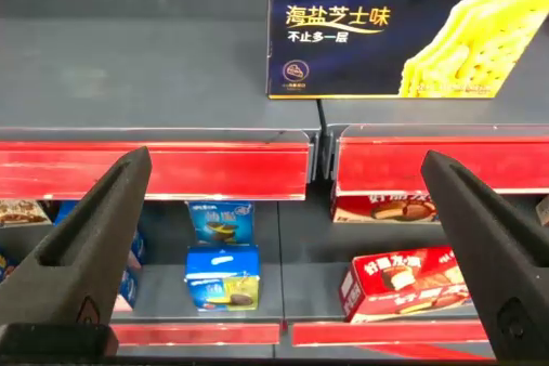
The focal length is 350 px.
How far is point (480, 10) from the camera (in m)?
0.198
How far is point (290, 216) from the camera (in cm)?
66.1
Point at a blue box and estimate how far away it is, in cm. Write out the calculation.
Location: (223, 268)
Opposite edges: (185, 278), (259, 278)
Size in the image = 259 - 185 = 74 px
Physical size: about 9.8 cm
Distance from the camera = focal length * physical size / size in the image = 350 * 9.8 / 74 = 46.4 cm
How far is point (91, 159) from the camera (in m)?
0.226
